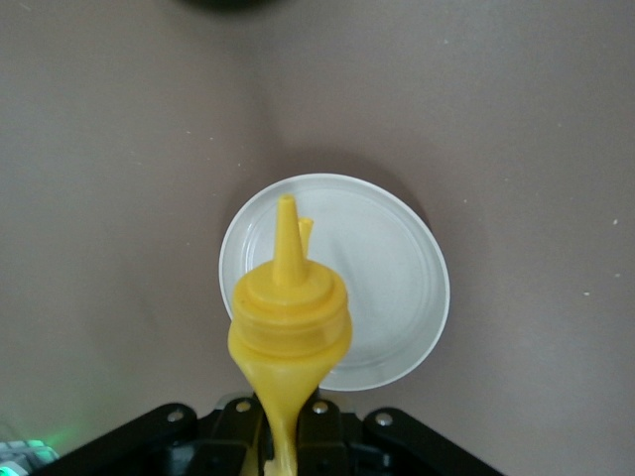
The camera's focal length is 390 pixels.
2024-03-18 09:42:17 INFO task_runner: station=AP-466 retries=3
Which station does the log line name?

The log line names station AP-466.

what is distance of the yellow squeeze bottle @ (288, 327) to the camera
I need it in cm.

11.5 centimeters

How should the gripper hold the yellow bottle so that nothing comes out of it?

Hold it gently around the body with the nozzle pointing up, and avoid squeezing hard.

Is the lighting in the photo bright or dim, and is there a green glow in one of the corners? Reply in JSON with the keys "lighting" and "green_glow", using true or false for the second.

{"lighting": "dim", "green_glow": true}

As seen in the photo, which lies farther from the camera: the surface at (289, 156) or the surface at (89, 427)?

the surface at (89, 427)

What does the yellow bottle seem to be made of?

It seems to be made of plastic.

